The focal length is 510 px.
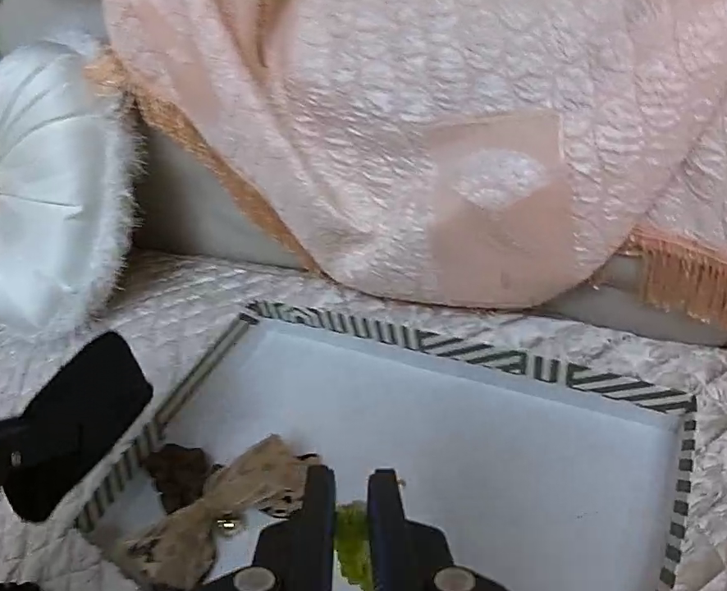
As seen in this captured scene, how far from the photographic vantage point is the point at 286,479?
10.84 inches

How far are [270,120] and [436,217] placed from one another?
0.146 metres

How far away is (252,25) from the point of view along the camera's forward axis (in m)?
0.356

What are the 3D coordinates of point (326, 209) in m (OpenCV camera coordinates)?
(-0.028, -0.066, 0.384)

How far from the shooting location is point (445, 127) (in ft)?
1.057

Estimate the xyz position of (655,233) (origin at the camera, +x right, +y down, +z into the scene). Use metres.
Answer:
(0.177, -0.042, 0.268)

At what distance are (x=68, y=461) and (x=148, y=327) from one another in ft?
0.978

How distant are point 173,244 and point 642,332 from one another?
1.795ft

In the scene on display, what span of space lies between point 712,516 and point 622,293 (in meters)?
0.158

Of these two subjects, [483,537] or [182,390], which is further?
[182,390]

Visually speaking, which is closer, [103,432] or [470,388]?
[103,432]

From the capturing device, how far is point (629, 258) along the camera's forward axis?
28.8 centimetres

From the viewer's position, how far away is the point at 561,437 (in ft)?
0.909

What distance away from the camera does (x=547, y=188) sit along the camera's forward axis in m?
0.281

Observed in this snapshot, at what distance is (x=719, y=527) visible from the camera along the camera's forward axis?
20.5 centimetres

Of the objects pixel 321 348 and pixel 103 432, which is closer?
pixel 103 432

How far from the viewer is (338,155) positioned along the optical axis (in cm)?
39.3

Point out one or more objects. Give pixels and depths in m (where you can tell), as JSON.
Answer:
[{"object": "beige lace bow", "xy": [209, 515]}, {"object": "peach fringed cover", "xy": [489, 37], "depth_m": 0.283}, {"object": "round white cushion", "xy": [36, 201], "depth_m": 0.432}, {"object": "white tray", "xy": [529, 448], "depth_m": 0.278}, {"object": "green beaded strand", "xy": [354, 543]}]
